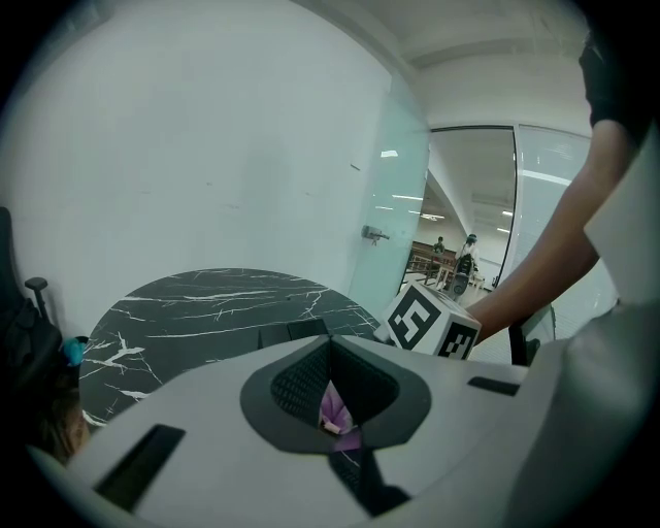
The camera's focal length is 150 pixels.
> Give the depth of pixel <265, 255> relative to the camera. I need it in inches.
~29.6 inches
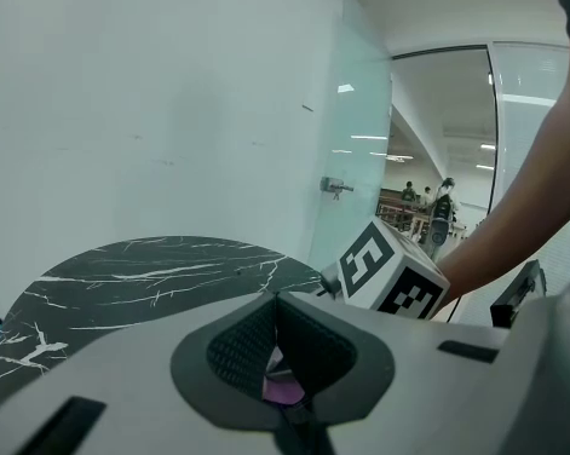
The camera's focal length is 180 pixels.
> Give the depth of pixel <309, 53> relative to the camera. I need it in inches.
~30.7 inches
